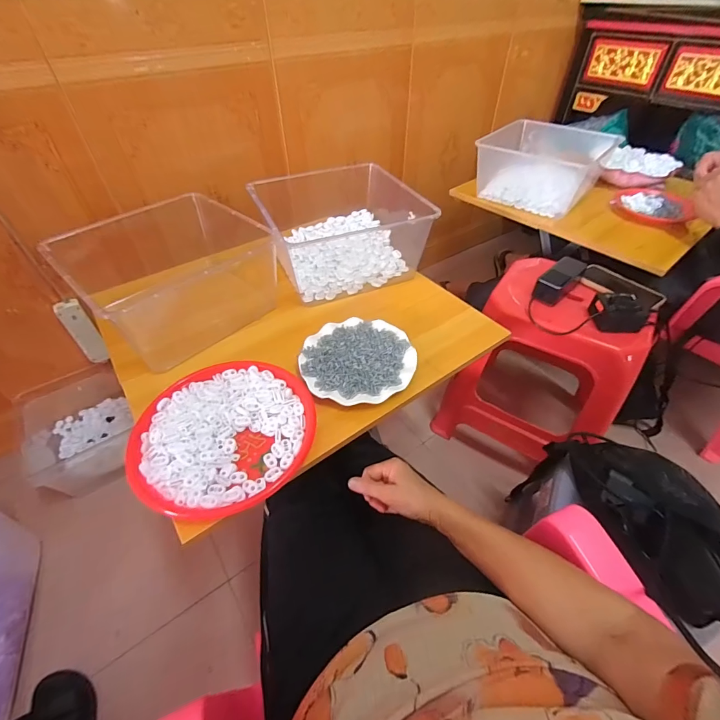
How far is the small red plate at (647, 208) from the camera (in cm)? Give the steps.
Endpoints: (610, 203), (694, 212)
Physical span: about 23.5 cm
Span in the image = sqrt((694 - 610)^2 + (212 - 203)^2) = 84 px
Focal length: about 370 px
Distance from the camera = focal length * physical span / span in the image = 370 * 23.5 / 84 = 103.5 cm
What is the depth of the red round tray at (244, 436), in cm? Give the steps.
Endpoints: (128, 439), (314, 439)
Physical span: about 26.2 cm
Span in the image = 314 - 128 = 186 px
Distance from the camera = focal length * physical span / span in the image = 370 * 26.2 / 186 = 52.1 cm
